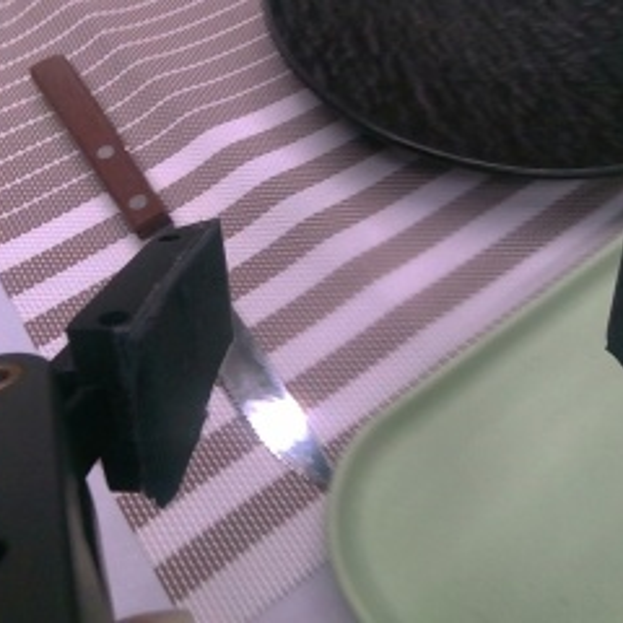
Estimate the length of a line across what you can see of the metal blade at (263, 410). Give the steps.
True size ≈ 1.3 cm
Opposite edges: (250, 419), (287, 395)
Size in pixels = √((287 − 250)² + (419 − 395)²) = 44 px
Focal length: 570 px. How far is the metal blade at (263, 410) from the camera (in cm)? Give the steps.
Depth = focal length × true size ÷ size in pixels = 570 × 1.3 ÷ 44 = 16.8 cm
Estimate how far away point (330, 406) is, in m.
0.169
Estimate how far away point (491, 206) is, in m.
0.200
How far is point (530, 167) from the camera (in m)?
0.178
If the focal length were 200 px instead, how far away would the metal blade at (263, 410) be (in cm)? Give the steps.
Depth = focal length × true size ÷ size in pixels = 200 × 1.3 ÷ 44 = 5.9 cm
